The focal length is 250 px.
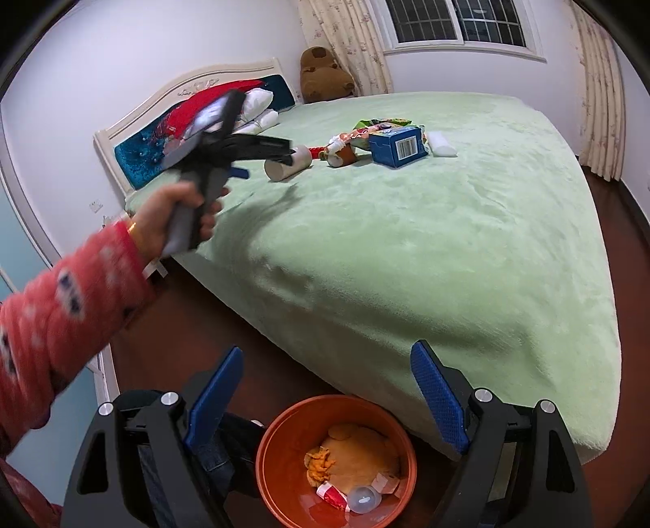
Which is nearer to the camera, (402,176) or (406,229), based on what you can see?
(406,229)

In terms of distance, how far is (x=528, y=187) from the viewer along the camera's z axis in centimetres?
21.7

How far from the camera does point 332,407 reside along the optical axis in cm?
38.9

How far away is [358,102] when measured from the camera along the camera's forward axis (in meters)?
1.208

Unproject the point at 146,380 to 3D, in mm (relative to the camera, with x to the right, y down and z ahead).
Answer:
(-821, 448, 861)

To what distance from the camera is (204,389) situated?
7.7 centimetres

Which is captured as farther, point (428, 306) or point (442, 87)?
point (442, 87)

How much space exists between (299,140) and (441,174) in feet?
1.884

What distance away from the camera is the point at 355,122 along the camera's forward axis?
68.8cm

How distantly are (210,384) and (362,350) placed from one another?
0.552 feet

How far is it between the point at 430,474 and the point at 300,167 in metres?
0.699

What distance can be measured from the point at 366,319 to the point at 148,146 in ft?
6.023

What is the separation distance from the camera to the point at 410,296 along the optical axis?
175mm

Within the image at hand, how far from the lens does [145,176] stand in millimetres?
1238

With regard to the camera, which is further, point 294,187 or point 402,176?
point 294,187

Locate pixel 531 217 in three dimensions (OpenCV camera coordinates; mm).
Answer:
(206, -65, 183)

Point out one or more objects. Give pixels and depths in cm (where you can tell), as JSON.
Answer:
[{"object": "cup", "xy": [292, 168]}, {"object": "blue box", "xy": [396, 146], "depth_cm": 29.9}, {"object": "white packet", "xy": [440, 144], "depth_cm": 30.9}, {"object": "orange bin", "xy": [284, 466], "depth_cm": 36.4}]

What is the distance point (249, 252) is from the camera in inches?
11.65
